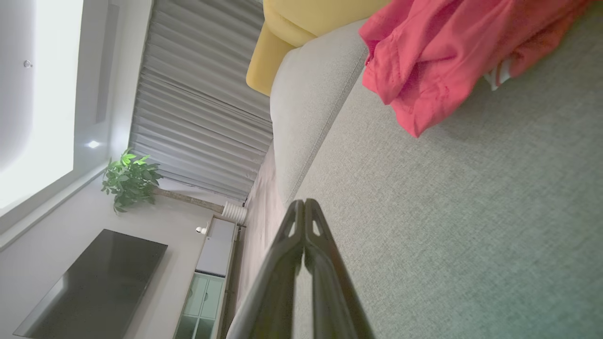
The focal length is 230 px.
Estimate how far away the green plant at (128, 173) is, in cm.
327.0
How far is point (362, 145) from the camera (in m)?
0.262
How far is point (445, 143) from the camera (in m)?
0.162
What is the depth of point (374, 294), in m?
0.177
